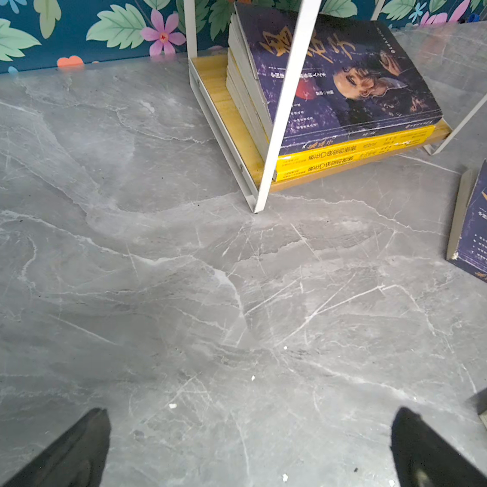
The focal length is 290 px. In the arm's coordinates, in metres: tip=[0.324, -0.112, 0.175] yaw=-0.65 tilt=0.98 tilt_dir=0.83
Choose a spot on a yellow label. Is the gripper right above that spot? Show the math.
Yellow label: pixel (413, 136)
Going straight down, the gripper lands at: (222, 430)
Offset right in the picture ≈ 0.204 m
Offset up in the picture ≈ 0.278 m
Picture right, in the arm's axes = (cos(yaw), sin(yaw)) = (cos(-0.65), sin(-0.65)) = (0.796, -0.605)
Picture up, in the arm's axes = (-sin(yaw), cos(yaw)) = (0.605, 0.796)
Move = offset right × picture right + offset up × picture up = 0.204 × (0.796, -0.605) + 0.278 × (0.605, 0.796) = (0.331, 0.098) m
Goal = tip + move = (0.324, -0.112) + (0.331, 0.098) = (0.655, -0.014) m
Distance to move = √(0.331² + 0.098²) = 0.345 m
Lined up (within 0.02 m)? 0.345 ≥ 0.02, so no
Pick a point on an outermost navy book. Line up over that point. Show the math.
Outermost navy book: pixel (364, 93)
Going straight down, the gripper lands at: (222, 430)
Offset right in the picture ≈ 0.135 m
Offset up in the picture ≈ 0.298 m
Picture right, in the arm's axes = (cos(yaw), sin(yaw)) = (cos(-0.65), sin(-0.65)) = (0.796, -0.605)
Picture up, in the arm's axes = (-sin(yaw), cos(yaw)) = (0.605, 0.796)
Move = offset right × picture right + offset up × picture up = 0.135 × (0.796, -0.605) + 0.298 × (0.605, 0.796) = (0.288, 0.156) m
Goal = tip + move = (0.324, -0.112) + (0.288, 0.156) = (0.612, 0.044) m
Distance to move = √(0.288² + 0.156²) = 0.328 m
Lined up already (within 0.02 m)? 0.328 ≥ 0.02, so no
